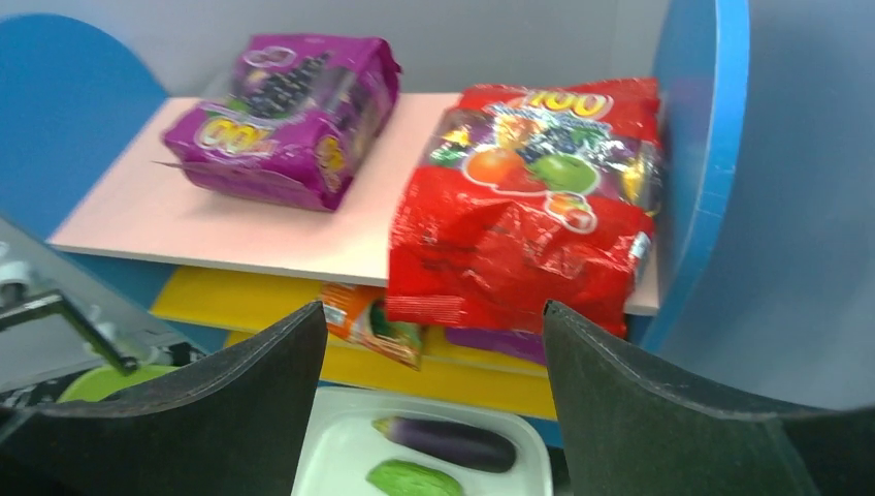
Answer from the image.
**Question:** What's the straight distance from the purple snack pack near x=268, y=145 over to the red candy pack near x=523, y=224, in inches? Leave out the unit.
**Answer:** 7.6

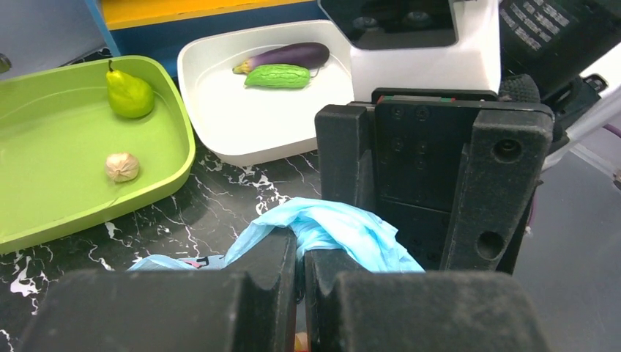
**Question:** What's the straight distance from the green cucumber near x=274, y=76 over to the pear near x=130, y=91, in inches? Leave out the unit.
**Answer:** 10.2

